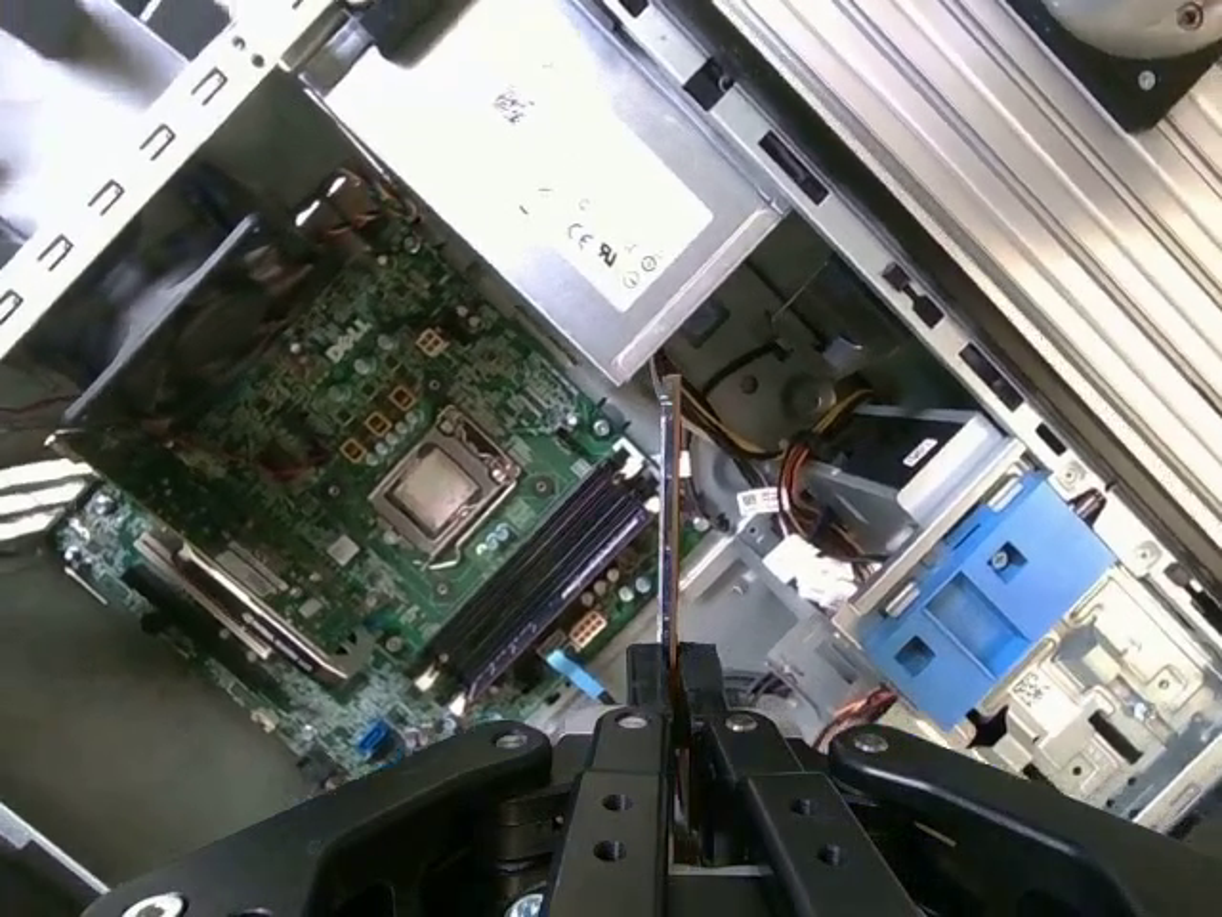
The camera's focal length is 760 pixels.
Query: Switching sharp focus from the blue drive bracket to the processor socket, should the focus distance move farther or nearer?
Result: farther
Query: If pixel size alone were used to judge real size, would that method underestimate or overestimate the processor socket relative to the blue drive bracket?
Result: underestimate
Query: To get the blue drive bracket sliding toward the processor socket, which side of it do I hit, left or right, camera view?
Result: right
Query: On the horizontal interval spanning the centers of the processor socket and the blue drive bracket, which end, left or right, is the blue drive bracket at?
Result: right
